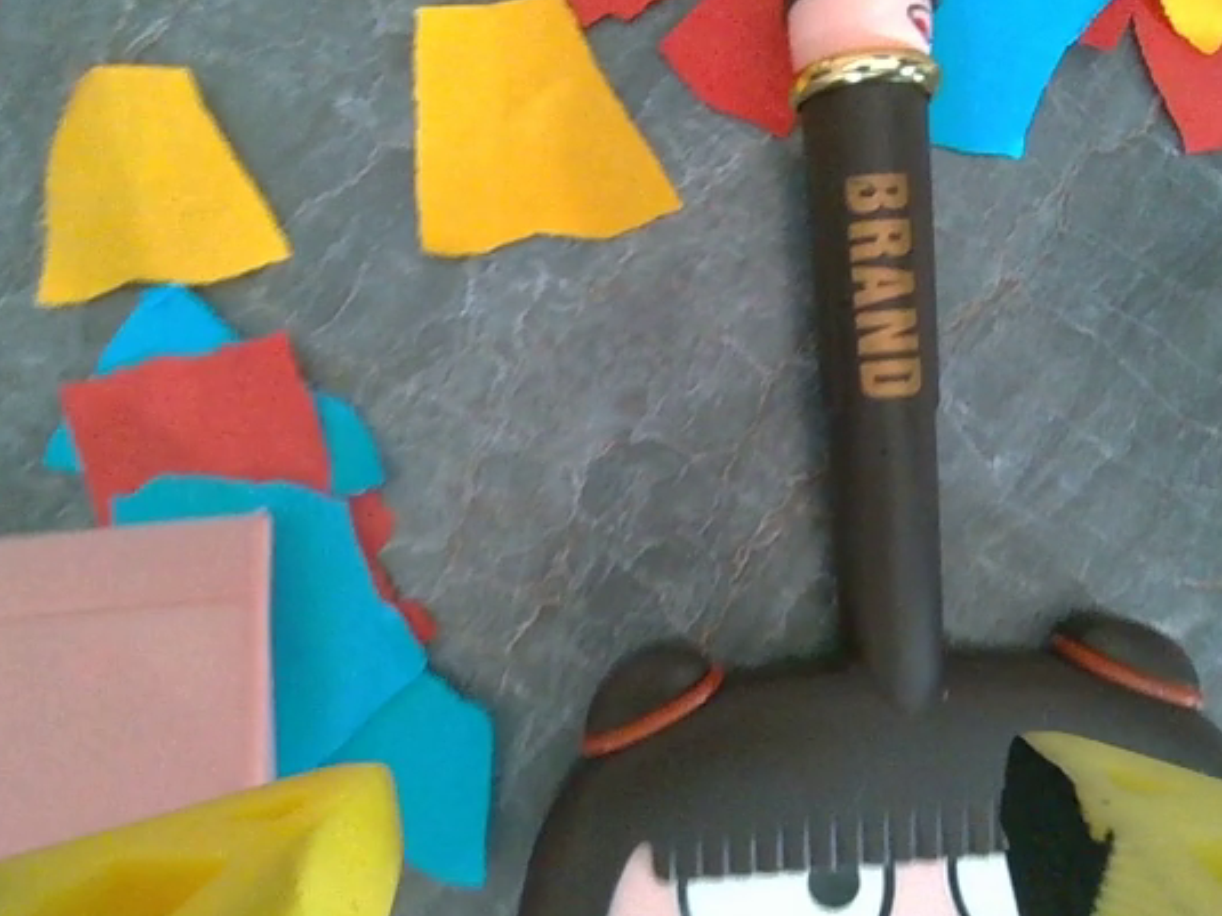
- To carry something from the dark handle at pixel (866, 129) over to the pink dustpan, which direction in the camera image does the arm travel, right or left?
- Left
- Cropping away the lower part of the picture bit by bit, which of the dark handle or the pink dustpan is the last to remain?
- The dark handle
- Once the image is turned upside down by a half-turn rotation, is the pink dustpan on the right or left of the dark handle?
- Right
